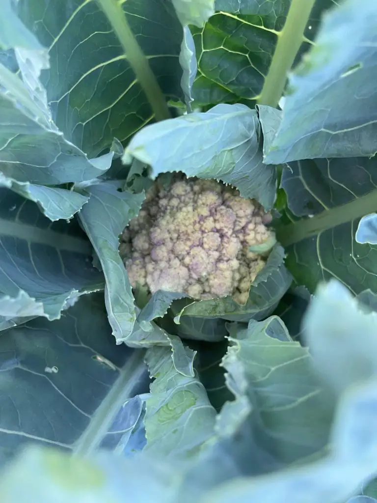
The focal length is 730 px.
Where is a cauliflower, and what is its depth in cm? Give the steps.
Position in the image: (196, 239)
Edge pixels: (121, 241), (270, 238)
Apparent size = √((270 − 121)² + (241 − 238)²) = 149 px
Real size ≈ 13.0 cm
Depth = focal length × real size ÷ apparent size = 730 × 13.0 ÷ 149 = 63.7 cm
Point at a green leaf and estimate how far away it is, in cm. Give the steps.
Position in the image: (106, 248)
Edge pixels: (106, 183), (121, 341)
Apparent size = √((121 − 106)² + (341 − 183)²) = 159 px
Real size ≈ 12.5 cm
Depth = focal length × real size ÷ apparent size = 730 × 12.5 ÷ 159 = 57.4 cm
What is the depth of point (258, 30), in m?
0.602
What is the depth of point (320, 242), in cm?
65.1
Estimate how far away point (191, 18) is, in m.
0.525
